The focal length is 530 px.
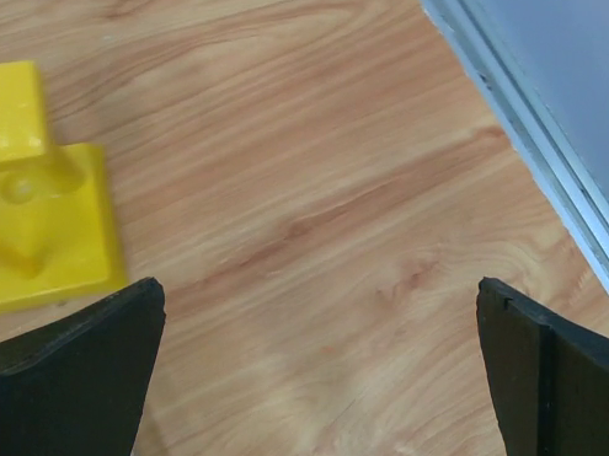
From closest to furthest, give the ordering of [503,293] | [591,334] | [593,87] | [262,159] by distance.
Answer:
[591,334] < [503,293] < [262,159] < [593,87]

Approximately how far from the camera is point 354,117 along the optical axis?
313 millimetres

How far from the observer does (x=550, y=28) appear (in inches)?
13.77

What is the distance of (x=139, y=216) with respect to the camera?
0.284m

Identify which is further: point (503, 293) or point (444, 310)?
point (444, 310)

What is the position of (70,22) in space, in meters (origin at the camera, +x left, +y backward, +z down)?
(0.131, -0.306, -0.116)

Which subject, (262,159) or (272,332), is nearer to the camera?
(272,332)

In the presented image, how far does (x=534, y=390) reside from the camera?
10.3 cm

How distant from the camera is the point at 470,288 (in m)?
0.295

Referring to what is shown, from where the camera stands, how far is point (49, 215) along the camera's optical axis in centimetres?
26.6

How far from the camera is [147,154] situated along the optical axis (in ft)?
0.961

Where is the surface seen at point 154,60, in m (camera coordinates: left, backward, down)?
(0.085, -0.306, -0.095)

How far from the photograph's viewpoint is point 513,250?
0.304 m

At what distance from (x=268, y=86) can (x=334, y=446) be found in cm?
20.1

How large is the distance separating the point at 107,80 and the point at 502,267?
0.248 metres

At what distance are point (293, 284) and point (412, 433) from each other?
3.92 inches

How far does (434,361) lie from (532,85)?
0.228m

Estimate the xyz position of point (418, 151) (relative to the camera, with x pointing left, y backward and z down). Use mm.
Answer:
(-69, -312, -46)

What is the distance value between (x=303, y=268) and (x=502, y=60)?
0.231 metres

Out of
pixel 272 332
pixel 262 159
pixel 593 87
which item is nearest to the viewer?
pixel 272 332

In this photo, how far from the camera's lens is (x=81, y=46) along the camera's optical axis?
303mm

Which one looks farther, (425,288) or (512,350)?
(425,288)

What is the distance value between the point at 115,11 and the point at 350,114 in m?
0.148
